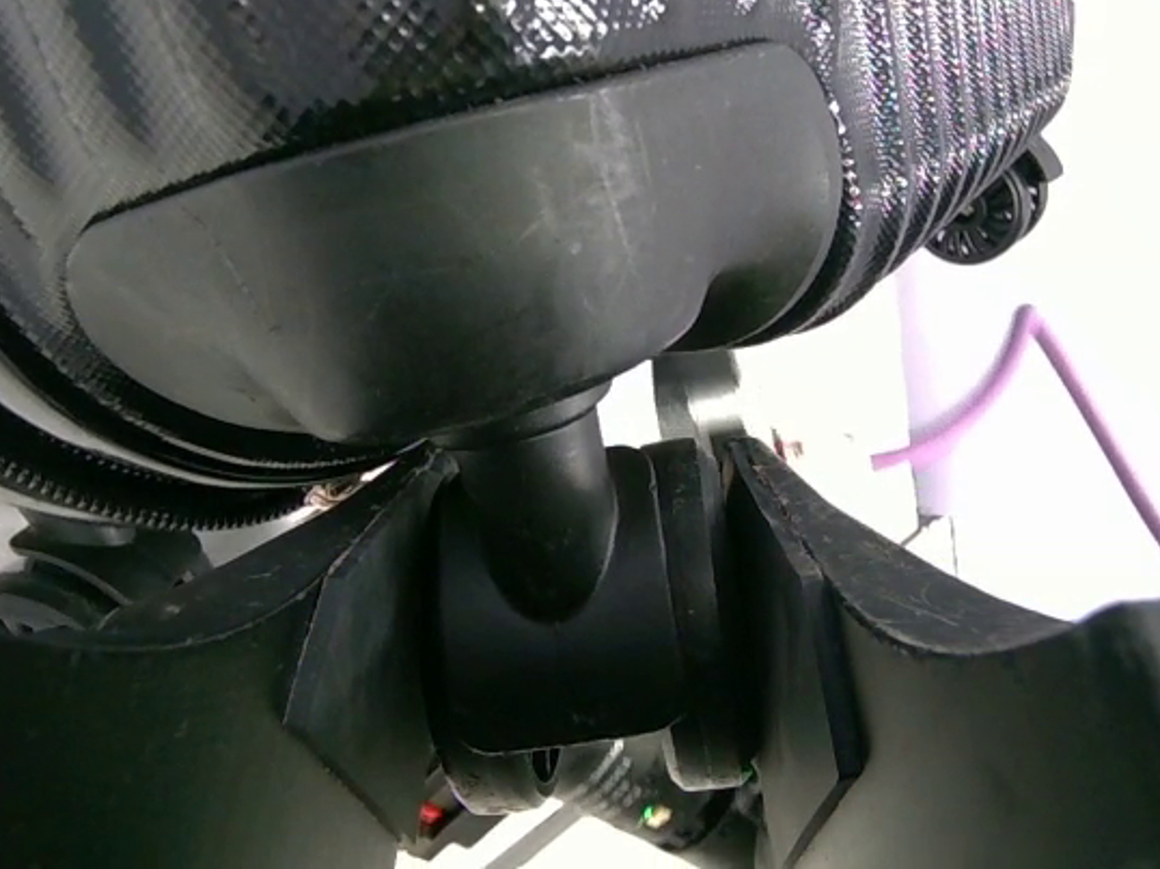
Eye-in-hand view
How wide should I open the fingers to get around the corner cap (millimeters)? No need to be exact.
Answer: 25
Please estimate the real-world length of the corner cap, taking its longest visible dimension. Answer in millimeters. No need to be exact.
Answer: 82
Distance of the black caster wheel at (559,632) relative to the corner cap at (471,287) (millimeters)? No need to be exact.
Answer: 55
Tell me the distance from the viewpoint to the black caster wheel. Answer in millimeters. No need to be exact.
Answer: 104
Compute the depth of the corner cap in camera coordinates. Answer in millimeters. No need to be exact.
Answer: 67
